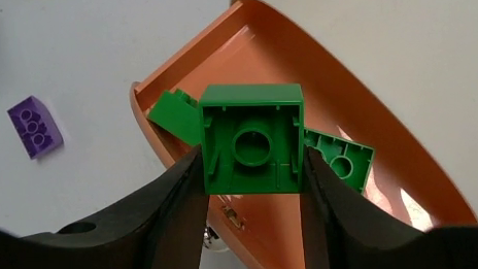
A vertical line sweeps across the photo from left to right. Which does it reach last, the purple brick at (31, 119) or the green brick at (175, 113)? the green brick
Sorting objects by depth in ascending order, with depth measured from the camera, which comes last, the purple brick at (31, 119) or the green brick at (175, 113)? the purple brick
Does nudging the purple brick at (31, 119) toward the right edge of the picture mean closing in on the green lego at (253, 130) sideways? yes
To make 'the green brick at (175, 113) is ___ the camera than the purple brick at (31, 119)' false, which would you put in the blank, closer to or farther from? farther from
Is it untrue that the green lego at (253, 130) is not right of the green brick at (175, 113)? yes
